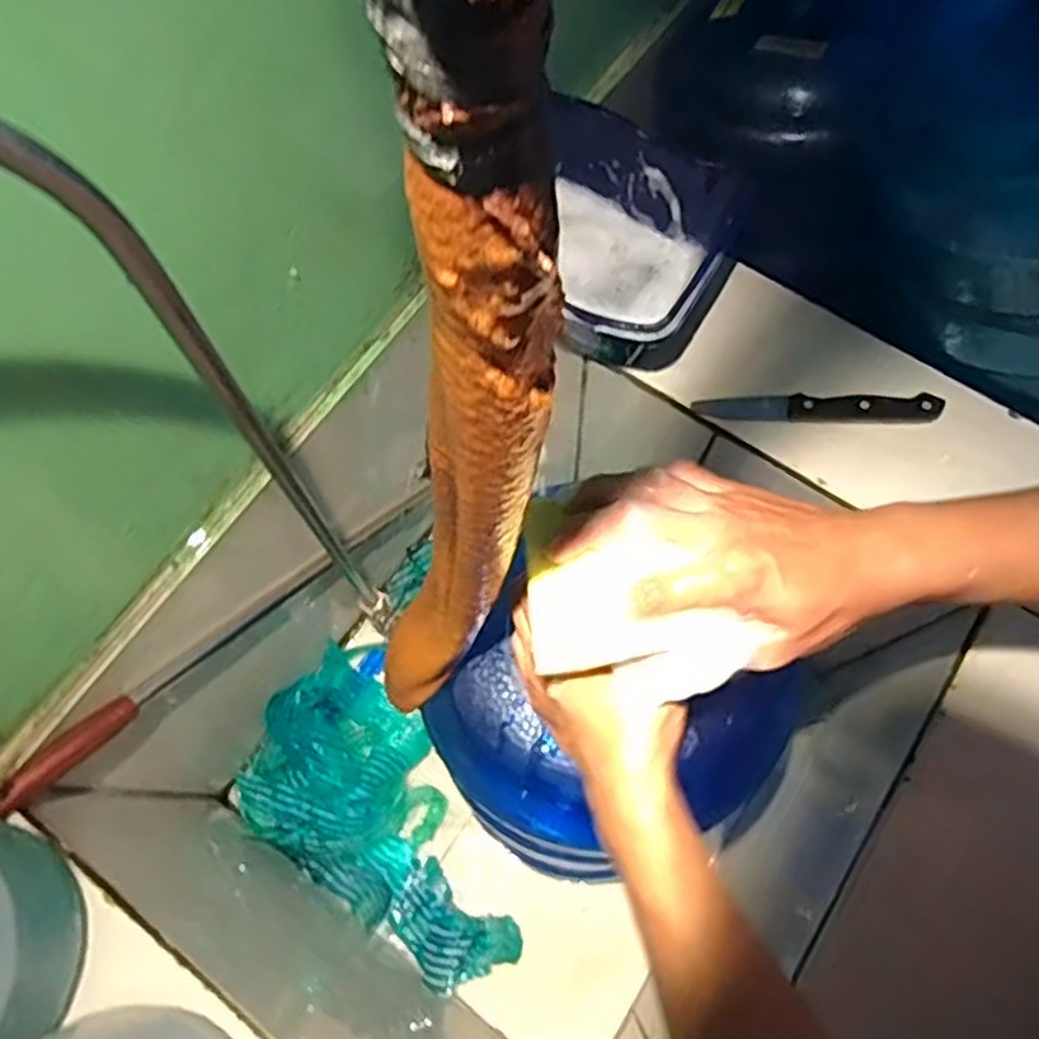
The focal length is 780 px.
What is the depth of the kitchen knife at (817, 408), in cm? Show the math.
Edge pixels: (690, 408), (944, 408)
True size parallel to the image plane ≈ 18.4 cm
Size in pixels = 944 − 690 = 254 px
Distance = focal length × true size / size in pixels = 780 × 18.4 / 254 = 56.5 cm
